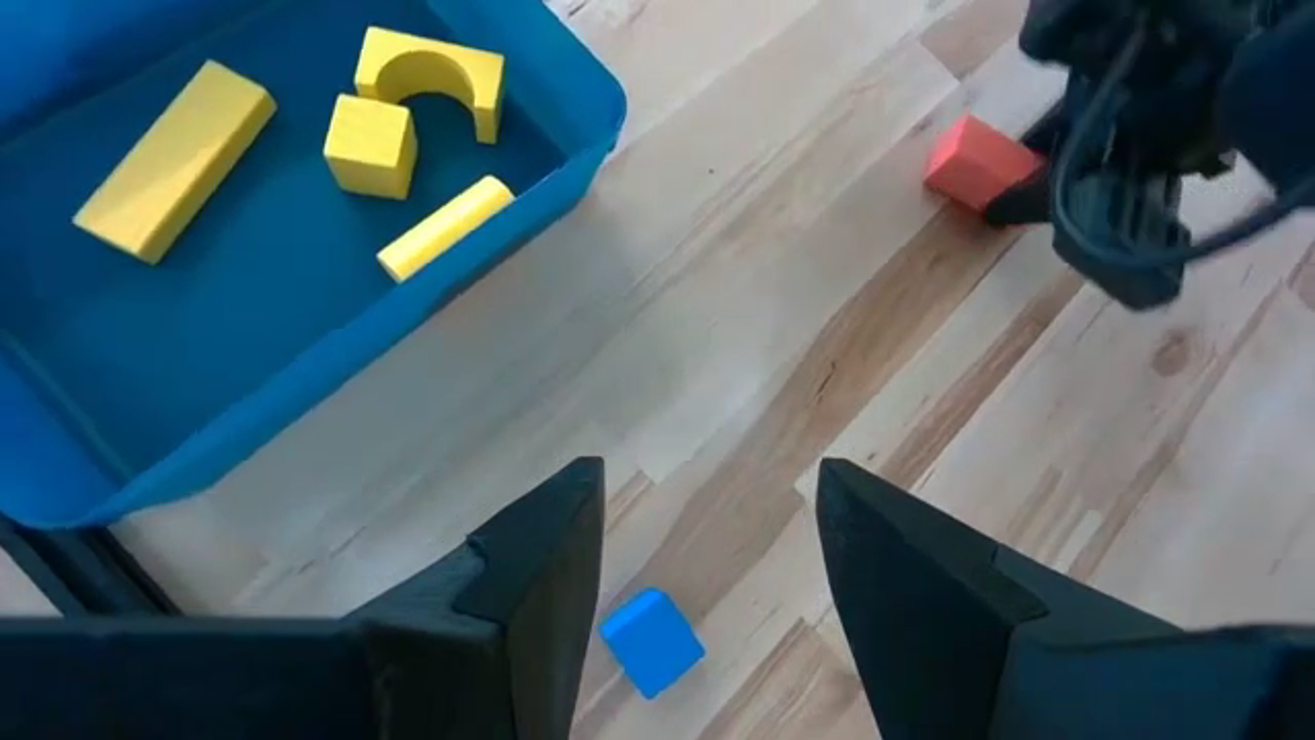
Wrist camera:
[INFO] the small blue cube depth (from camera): 26 centimeters
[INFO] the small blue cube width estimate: 3 centimeters
